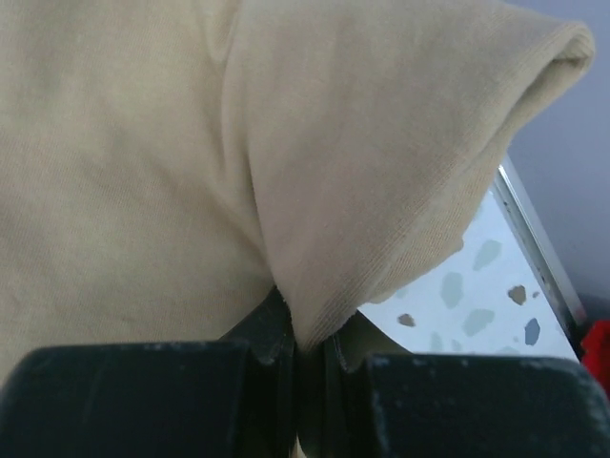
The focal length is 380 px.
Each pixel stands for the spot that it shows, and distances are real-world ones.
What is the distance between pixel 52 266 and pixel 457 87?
0.148 metres

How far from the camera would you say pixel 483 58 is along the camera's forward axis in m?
0.093

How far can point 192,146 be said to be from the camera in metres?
0.147

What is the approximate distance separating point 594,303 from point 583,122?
0.115 meters

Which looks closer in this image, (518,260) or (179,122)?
(179,122)

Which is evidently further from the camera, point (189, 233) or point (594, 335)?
point (594, 335)

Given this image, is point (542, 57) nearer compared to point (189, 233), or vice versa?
point (542, 57)

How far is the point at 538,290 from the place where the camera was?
8.59 inches

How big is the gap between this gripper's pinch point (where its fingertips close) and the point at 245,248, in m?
0.029

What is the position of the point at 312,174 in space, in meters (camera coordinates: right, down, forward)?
(0.000, -0.019, 0.120)

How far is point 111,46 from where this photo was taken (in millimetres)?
135

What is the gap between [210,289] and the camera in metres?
0.156

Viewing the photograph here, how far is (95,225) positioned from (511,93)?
14.4 cm

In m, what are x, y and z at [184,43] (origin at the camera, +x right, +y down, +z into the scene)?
(-0.049, -0.073, 0.142)

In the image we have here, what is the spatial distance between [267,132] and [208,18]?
0.050 meters

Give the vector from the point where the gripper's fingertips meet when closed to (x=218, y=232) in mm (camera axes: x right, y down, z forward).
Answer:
(-37, -19, 4)

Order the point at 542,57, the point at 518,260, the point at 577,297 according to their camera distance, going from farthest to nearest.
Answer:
the point at 577,297
the point at 518,260
the point at 542,57

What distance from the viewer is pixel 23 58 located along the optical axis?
0.124 meters

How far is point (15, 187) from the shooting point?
12.8 cm

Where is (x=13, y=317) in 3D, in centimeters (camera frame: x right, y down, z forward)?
(-10.8, 3.0, 13.4)

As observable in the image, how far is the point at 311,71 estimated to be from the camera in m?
0.127

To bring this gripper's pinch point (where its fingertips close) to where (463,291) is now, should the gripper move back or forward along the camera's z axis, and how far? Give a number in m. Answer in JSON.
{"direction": "forward", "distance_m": 0.050}

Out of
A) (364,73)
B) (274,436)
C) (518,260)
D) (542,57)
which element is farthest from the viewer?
(518,260)

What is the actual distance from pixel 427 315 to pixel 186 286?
11.9 cm

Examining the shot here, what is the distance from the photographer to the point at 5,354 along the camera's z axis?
13.2 centimetres

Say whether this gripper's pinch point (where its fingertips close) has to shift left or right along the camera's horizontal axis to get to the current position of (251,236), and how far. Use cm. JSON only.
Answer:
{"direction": "left", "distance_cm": 2.3}
